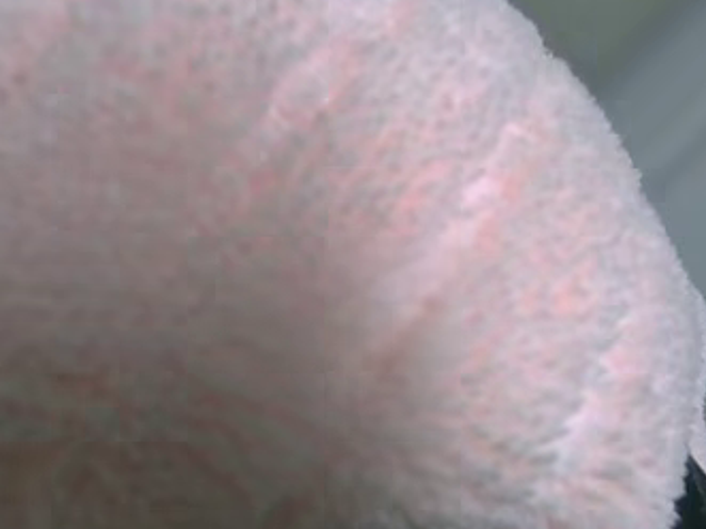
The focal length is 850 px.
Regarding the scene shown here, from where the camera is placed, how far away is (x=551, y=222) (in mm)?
62

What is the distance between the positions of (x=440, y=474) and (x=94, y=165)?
3.2cm

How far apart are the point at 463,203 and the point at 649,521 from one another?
2.7cm

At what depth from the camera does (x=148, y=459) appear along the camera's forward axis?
6.0 cm

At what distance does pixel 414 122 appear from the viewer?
6.1 cm

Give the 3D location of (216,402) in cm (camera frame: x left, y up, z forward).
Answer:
(0.9, -1.0, 5.9)

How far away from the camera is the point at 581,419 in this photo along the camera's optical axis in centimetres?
5.8

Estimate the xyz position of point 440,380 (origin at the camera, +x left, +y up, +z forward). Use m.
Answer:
(-0.006, -0.008, 0.057)

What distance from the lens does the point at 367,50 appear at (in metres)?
0.063

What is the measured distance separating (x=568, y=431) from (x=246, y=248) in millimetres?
26

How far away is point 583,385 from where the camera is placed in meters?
0.059

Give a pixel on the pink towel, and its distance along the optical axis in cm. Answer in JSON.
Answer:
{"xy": [184, 233], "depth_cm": 6.0}

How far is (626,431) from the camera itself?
0.059 metres

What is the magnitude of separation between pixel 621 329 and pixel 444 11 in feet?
0.093

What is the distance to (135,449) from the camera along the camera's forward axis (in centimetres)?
6.0
